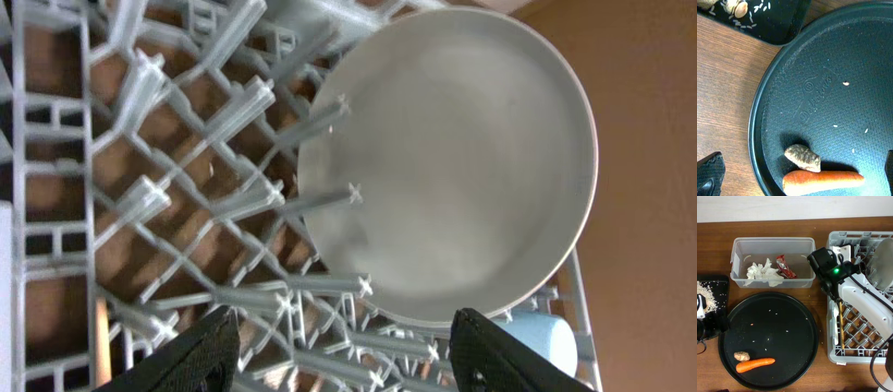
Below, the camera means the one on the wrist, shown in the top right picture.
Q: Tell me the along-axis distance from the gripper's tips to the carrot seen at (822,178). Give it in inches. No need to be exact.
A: 4 inches
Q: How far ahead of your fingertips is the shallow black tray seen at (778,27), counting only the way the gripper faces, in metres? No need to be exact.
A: 0.17 metres
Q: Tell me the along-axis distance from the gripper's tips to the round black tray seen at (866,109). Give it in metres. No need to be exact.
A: 0.17 metres
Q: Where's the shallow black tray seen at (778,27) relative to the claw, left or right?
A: left
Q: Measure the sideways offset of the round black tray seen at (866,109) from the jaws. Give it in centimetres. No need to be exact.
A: 9 centimetres right
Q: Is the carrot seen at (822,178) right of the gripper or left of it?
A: right
